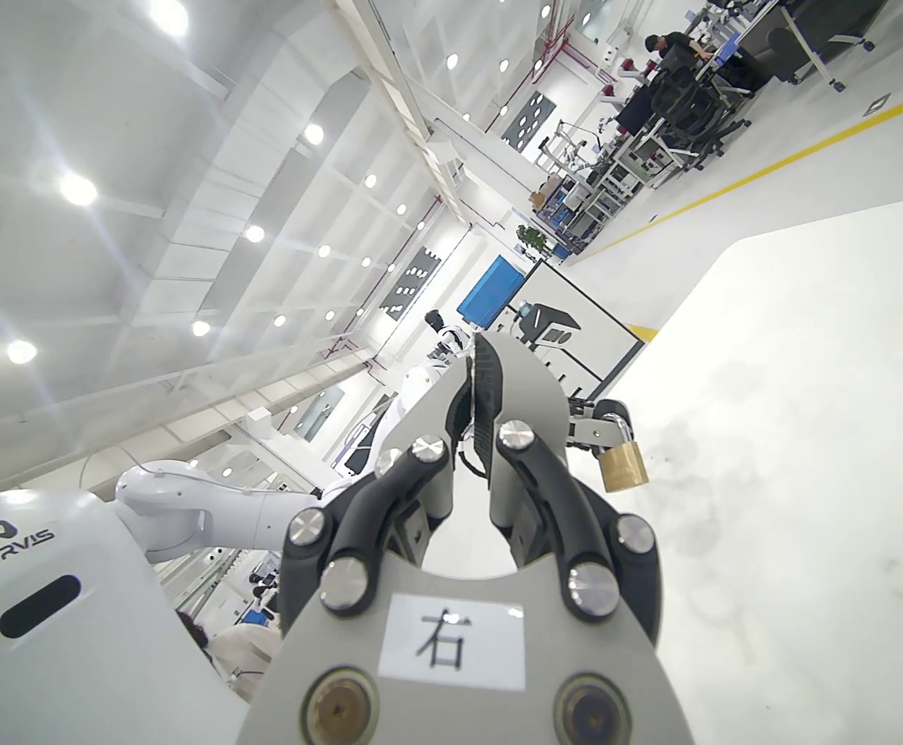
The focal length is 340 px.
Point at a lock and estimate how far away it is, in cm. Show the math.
Position in the image: (622, 464)
Edge pixels: (597, 456), (637, 446)
Size in pixels = sqrt((637 - 597)**2 + (456 - 446)**2) = 41 px
True size ~ 3.6 cm
Distance = focal length * true size / size in pixels = 340 * 3.6 / 41 = 29.9 cm
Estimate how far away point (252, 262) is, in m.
3.884
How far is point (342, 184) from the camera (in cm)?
421.1
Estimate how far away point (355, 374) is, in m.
6.081
